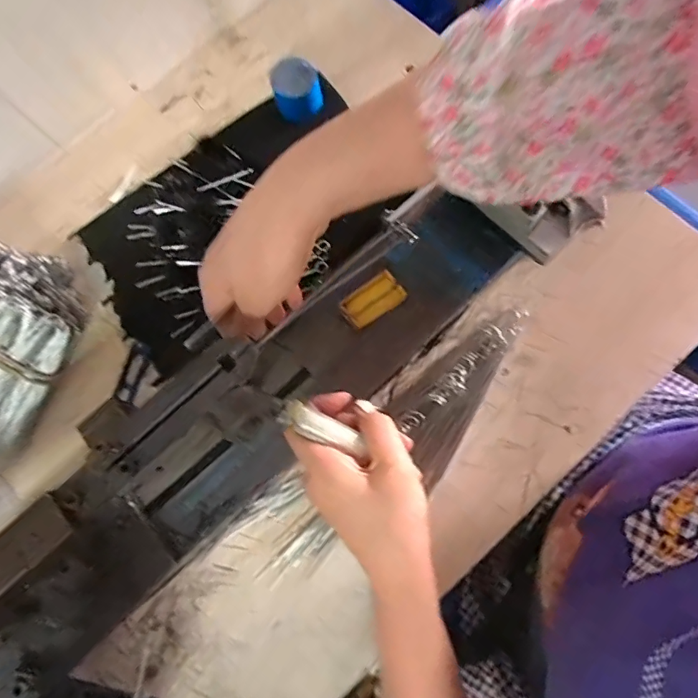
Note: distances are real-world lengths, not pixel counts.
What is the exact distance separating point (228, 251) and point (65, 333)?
23.7 cm

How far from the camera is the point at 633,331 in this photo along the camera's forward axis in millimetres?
440

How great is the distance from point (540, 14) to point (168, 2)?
450mm

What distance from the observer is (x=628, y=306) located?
448mm

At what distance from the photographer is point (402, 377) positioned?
44.4cm

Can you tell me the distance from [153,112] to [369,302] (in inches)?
14.22

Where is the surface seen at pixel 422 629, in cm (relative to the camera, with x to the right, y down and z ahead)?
(4.4, 16.7, 28.4)

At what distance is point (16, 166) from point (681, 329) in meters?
0.69

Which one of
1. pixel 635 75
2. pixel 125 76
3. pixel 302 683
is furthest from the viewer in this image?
pixel 125 76

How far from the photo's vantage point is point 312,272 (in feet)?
1.49

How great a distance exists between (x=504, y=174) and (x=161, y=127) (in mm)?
452

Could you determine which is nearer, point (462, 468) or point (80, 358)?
point (462, 468)

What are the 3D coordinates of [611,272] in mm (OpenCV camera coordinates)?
(253, -74, 461)

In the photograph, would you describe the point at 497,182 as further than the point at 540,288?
No

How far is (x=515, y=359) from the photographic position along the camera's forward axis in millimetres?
434

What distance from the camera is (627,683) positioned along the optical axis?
197mm

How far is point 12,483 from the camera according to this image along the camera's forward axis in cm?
44.2

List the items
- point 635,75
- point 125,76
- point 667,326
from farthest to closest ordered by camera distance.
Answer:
point 125,76
point 667,326
point 635,75

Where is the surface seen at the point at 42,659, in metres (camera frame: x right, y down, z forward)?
(-0.223, 0.226, 0.347)

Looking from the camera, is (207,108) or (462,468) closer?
(462,468)

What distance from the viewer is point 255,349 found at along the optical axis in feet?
0.96

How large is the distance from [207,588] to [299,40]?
0.63 meters

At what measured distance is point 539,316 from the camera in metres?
0.44
